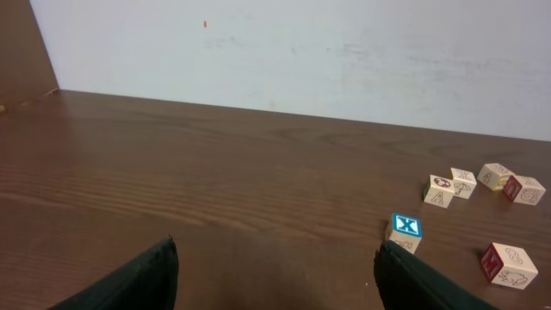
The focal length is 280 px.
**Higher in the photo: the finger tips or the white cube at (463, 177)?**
The white cube at (463, 177).

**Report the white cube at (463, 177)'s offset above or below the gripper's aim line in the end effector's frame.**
Down 12.8 cm.

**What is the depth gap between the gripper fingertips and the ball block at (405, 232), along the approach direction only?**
15.8 cm.

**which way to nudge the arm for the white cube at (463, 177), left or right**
Right.

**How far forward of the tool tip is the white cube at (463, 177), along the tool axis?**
26.8 cm.

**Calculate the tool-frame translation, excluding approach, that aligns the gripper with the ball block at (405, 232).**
Right 13.5 cm; down 12.9 cm.

